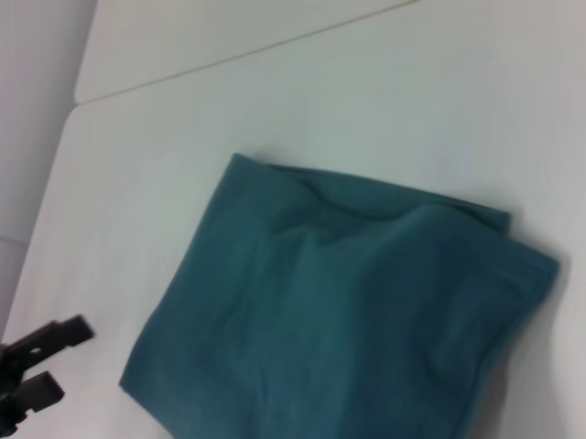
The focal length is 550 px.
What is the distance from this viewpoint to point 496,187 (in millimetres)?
316

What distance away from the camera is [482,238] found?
0.999 feet

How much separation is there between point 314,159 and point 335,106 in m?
0.043

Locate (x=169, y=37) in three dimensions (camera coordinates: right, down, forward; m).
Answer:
(-0.147, -0.210, 0.638)

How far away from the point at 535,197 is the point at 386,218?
8.7 centimetres

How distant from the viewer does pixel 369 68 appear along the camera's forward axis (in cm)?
41.0

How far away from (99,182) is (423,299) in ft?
1.598

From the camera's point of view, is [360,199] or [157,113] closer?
[360,199]

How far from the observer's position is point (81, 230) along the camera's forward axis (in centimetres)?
66.4

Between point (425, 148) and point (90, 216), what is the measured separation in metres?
0.446

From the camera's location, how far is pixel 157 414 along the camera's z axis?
42.9cm

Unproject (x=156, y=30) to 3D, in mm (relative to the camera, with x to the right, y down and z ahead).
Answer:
(-170, -228, 667)

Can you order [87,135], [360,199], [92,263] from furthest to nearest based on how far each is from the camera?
1. [87,135]
2. [92,263]
3. [360,199]

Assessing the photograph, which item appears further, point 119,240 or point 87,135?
point 87,135

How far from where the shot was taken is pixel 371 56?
41.2cm

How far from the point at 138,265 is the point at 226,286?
175mm

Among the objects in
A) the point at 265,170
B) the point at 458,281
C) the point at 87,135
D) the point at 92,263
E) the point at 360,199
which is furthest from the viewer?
the point at 87,135

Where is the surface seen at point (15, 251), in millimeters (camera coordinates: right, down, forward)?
(-417, 44, 825)

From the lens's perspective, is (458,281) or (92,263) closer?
(458,281)

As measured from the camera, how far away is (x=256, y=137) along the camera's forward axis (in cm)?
48.1

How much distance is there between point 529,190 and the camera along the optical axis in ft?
0.994

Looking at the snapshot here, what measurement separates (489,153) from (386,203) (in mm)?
68

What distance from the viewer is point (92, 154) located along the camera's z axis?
70.0 centimetres
